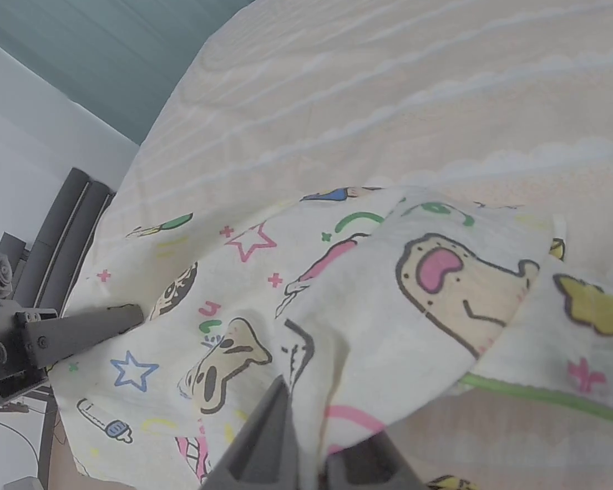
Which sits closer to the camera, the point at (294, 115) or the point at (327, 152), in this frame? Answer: The point at (327, 152)
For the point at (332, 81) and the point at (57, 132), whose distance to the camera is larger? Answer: The point at (57, 132)
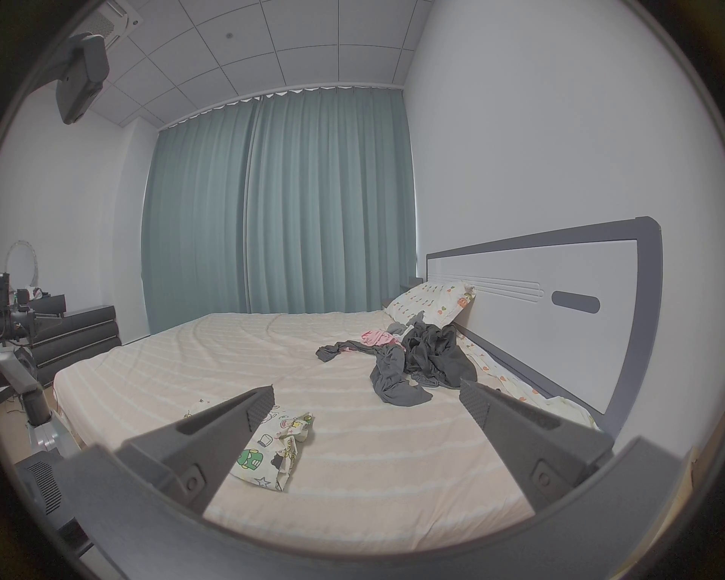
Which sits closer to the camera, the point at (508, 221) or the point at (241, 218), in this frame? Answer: The point at (508, 221)
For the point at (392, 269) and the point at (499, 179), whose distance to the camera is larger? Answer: The point at (392, 269)
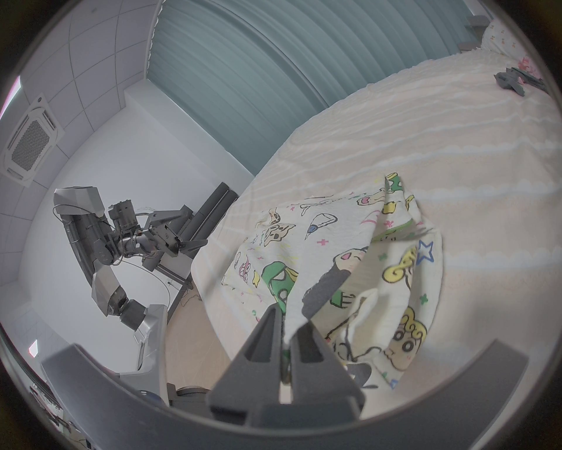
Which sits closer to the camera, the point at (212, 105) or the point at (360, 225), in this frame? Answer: The point at (360, 225)
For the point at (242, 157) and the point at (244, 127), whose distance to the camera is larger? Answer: The point at (242, 157)
